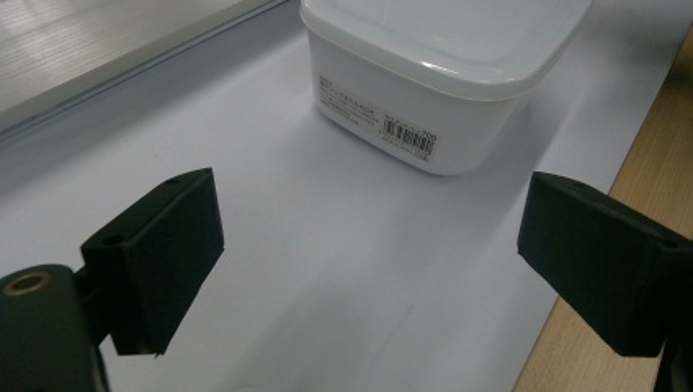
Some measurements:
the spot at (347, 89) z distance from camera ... 17.1 centimetres
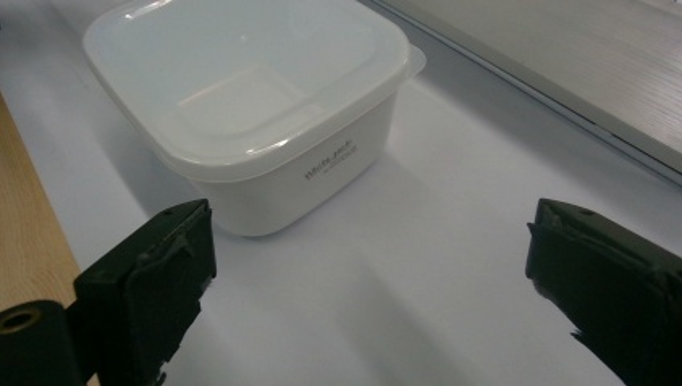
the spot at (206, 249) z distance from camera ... 8.1 centimetres
